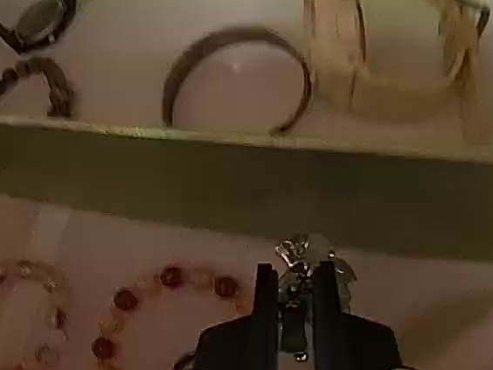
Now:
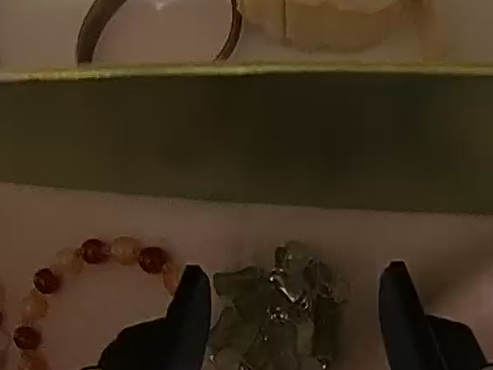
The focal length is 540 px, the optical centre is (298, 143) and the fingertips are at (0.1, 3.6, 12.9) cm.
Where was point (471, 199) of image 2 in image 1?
out of view
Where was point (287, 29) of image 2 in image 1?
[352, 101]
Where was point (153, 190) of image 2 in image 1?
[231, 229]
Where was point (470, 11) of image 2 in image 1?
out of view
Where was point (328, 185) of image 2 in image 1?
[383, 234]
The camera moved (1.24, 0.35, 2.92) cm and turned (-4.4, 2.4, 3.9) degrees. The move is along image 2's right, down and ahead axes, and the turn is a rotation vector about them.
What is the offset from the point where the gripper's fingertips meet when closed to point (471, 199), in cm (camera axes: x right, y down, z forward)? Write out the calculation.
In image 1: out of view, so can't triangulate
Depth by eye ≈ 12.5 cm
Right of the camera ≈ 4.2 cm
Down from the camera ≈ 1.4 cm
Offset = (right, down, depth) - fingertips = (4.2, 1.4, 12.5) - (0.1, 3.6, 12.9) = (4.1, -2.2, -0.4) cm
If I closed now, would that point be between the fingertips? no
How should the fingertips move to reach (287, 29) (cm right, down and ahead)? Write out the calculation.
In image 1: (352, 101)
Lens distortion: small
Without the rotation = (352, 101) rotated by (4.4, -2.4, -3.9) degrees = (325, 56)
Parallax in x = 325 - 287 = 38 px
Pixels from centre = 325 - 298 = 27 px
Depth = (focal length · move right - pixels from centre · move ahead) / parallax = (540 · 1.24 - 27 · 2.92) / 38 = (669.6 - 78.84) / 38 = 590.76 / 38 = 15.5 cm
Right of the camera = (x - centre x) · depth / focal length = (287 - 298) · 15.5 / 540 = -0.3 cm
Down from the camera = (y - centre y) · depth / focal length = (29 - 143) · 15.5 / 540 = -3.3 cm
Offset = (right, down, depth) - fingertips = (-0.3, -3.3, 15.5) - (0.1, 3.6, 12.9) = (-0.4, -6.9, 2.6) cm
If I closed now, would that point be between the fingertips? no
